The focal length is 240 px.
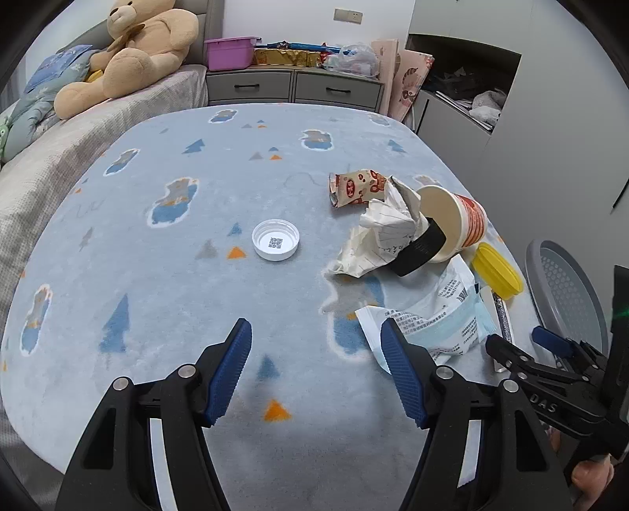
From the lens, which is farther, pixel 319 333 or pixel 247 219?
pixel 247 219

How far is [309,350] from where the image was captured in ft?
0.52

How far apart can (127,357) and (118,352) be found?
0.01 m

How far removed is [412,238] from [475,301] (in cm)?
7.6

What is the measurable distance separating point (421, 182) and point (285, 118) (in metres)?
0.29

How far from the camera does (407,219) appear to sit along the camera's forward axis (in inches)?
6.05

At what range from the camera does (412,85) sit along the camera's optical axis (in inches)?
38.80

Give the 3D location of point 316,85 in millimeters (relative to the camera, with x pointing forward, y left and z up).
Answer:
(977, 0, 933)

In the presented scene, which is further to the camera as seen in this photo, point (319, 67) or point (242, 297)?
point (319, 67)

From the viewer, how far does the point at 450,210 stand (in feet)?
0.59

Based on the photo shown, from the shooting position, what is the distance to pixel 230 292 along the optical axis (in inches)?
7.01

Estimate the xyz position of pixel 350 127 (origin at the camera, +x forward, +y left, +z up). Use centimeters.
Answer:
(41.8, -6.9, 28.0)

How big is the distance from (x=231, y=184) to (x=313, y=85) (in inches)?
43.51

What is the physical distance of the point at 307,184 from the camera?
0.27 metres

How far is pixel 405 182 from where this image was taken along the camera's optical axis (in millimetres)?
310

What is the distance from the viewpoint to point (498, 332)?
0.17m

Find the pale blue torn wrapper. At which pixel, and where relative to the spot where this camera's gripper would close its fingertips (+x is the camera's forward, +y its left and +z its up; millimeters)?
(444, 315), offset (12, -85, 4)

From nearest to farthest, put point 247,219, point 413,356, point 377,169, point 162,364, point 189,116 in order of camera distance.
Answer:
point 413,356 → point 162,364 → point 247,219 → point 377,169 → point 189,116
